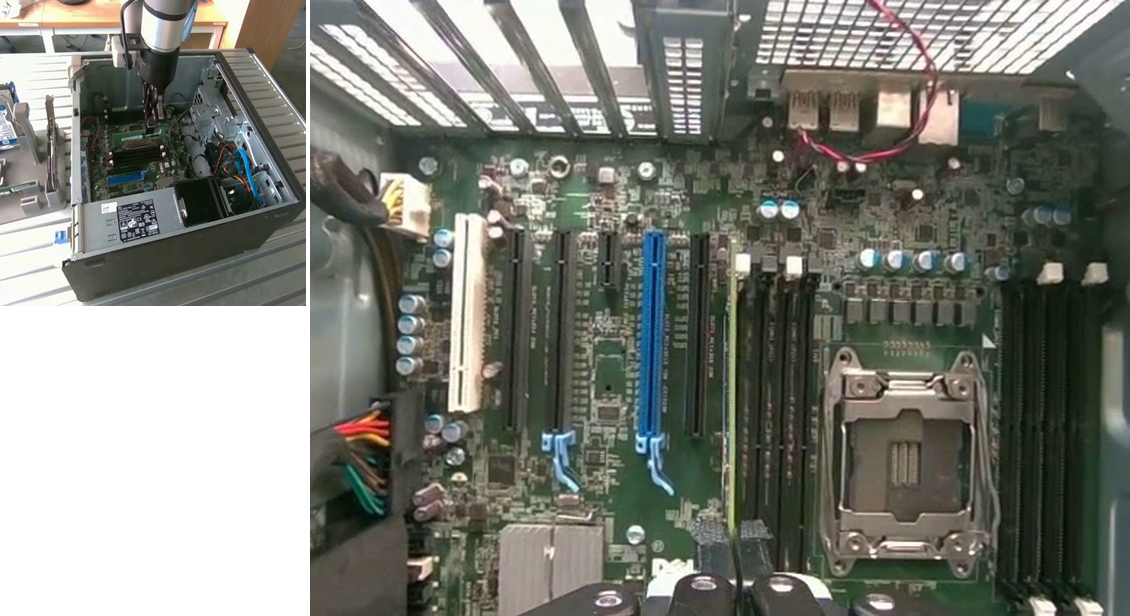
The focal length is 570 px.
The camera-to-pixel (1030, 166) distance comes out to 273 mm.
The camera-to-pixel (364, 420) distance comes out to 220 mm.
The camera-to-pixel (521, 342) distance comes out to 250 mm.
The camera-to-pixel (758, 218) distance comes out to 265 mm.
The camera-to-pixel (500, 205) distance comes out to 259 mm.
